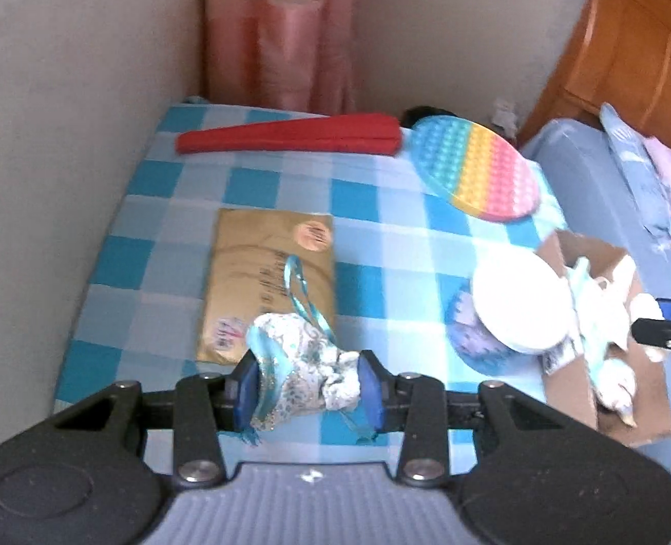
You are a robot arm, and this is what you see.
### Please tell me whether the cardboard box at pixel 624,400 or the rainbow bubble mat at pixel 475,169 is farther from the camera. Reply in plain English.
Of the cardboard box at pixel 624,400 and the rainbow bubble mat at pixel 475,169, the one with the larger depth is the rainbow bubble mat.

### Please tell me whether the bench at pixel 366,203 or the small blue flowered pouch at pixel 302,374 is farther from the camera. Reply in plain English.
Of the bench at pixel 366,203 and the small blue flowered pouch at pixel 302,374, the one with the larger depth is the bench.

### Please tell me whether the red folded fan at pixel 290,134 or the round white tub at pixel 519,305 is farther from the camera. Reply in plain English.
Of the red folded fan at pixel 290,134 and the round white tub at pixel 519,305, the one with the larger depth is the red folded fan.

### Please tell me whether the spot at 334,185 or the gold packet at pixel 267,282 is farther from the camera. Reply in plain English.
Of the spot at 334,185 and the gold packet at pixel 267,282, the one with the larger depth is the spot at 334,185.

### Please tell me whether the spot at 186,454 or the spot at 389,318 is farther from the camera. Reply in plain English.
Of the spot at 186,454 and the spot at 389,318, the one with the larger depth is the spot at 389,318.

### Please tell me whether the spot at 192,315 or the spot at 366,272 is farther from the camera. Reply in plain English.
Of the spot at 192,315 and the spot at 366,272, the one with the larger depth is the spot at 366,272.

### need distance the round white tub at pixel 519,305 to the bench at pixel 366,203
I need it in millimetres. Reply in plain English.
The real-world distance between the round white tub at pixel 519,305 and the bench at pixel 366,203 is approximately 200 millimetres.

